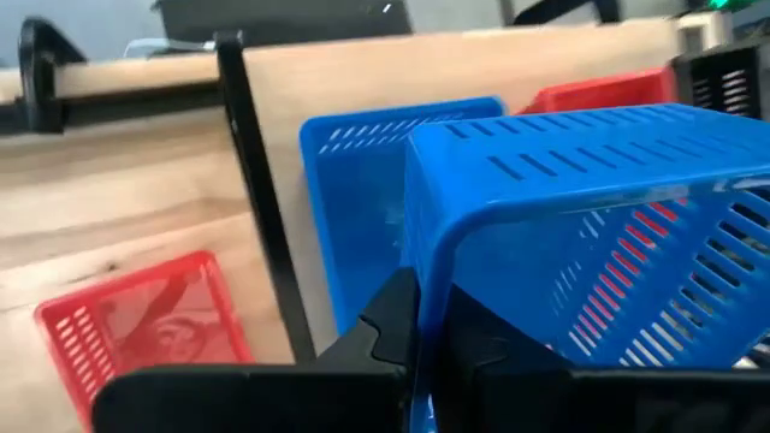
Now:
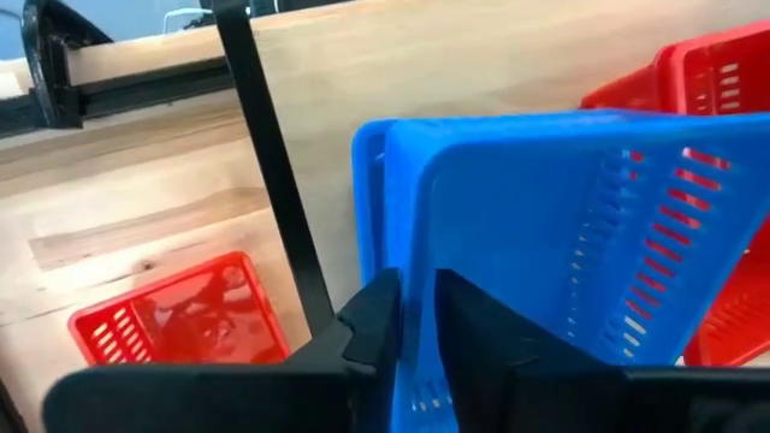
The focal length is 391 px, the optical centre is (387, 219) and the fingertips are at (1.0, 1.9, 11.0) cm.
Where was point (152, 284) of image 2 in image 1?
[116, 282]
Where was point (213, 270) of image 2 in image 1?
[179, 270]
